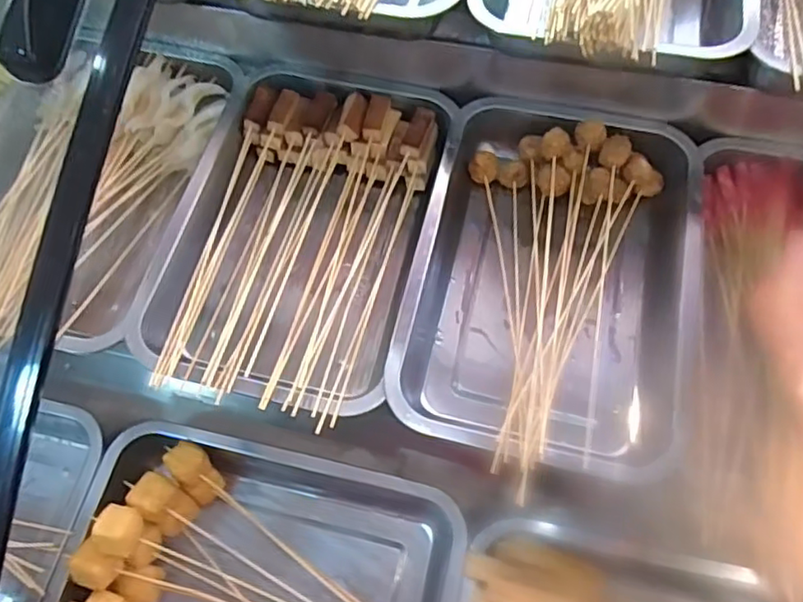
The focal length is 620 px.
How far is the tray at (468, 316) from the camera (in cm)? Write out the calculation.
Endpoints: (549, 106), (549, 465)
Actual size ≈ 29.3 cm
Apparent size = 465 - 106 = 359 px
Depth = focal length × actual size / apparent size = 620 × 29.3 / 359 = 50.6 cm
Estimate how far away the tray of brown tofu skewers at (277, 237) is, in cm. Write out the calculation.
Endpoints: (354, 90), (263, 408)
Actual size ≈ 28.1 cm
Apparent size = √((354 - 263)² + (408 - 90)²) = 331 px
Depth = focal length × actual size / apparent size = 620 × 28.1 / 331 = 52.6 cm
